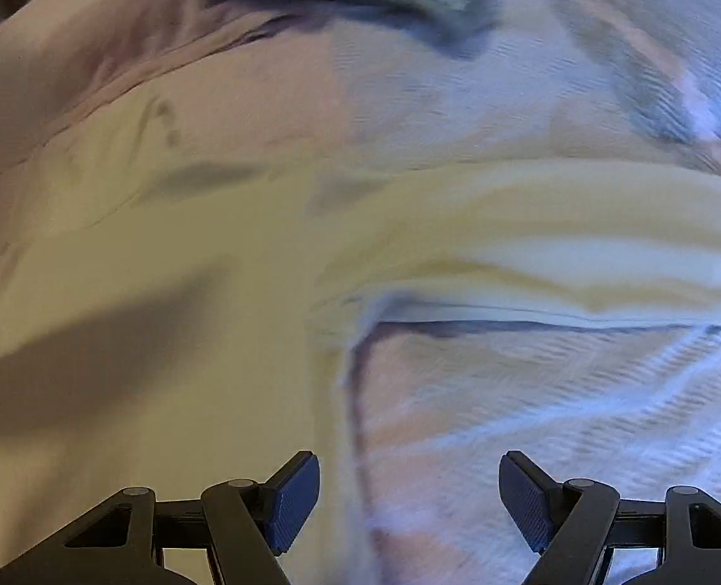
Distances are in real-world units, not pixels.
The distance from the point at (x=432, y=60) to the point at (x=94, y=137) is 11.8in.
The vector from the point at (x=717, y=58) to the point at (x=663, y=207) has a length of 8.9in.
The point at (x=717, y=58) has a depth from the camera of 11.6in.
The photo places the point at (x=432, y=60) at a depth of 12.8in.
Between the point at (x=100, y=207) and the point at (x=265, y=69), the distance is 6.9in.
